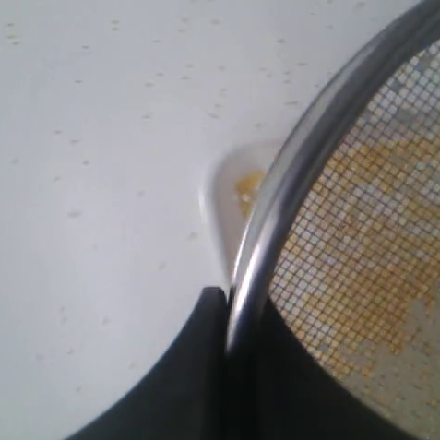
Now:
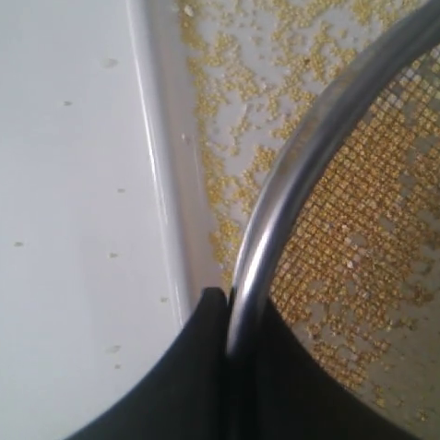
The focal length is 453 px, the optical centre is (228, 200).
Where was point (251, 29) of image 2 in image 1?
hidden
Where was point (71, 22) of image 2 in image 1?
[154, 205]
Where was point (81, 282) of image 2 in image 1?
hidden
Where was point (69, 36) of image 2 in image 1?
[153, 215]
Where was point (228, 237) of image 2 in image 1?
hidden
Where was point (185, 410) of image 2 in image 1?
on the gripper
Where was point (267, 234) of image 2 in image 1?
moved
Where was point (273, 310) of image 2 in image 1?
on the gripper
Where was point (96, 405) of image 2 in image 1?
out of view
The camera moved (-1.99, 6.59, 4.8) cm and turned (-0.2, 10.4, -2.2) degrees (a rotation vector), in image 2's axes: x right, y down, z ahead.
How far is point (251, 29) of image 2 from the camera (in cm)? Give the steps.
In image 1: hidden, so can't triangulate
Depth: about 17.8 cm
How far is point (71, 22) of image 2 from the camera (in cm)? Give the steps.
In image 1: (154, 205)
Lens distortion: small
With the camera's turn undone = (154, 205) rotated by (0.2, -10.4, 2.2) degrees = (66, 199)
Parallax in y = 199 - 22 = 177 px
Pixels from centre = 199 - 200 = -1 px
Depth = (focal length * move down - pixels from centre * move ahead) / parallax = (453 * 6.59 - (-1) * 4.8) / 177 = (2985.27 - (-4.8)) / 177 = 2990.07 / 177 = 16.9 cm
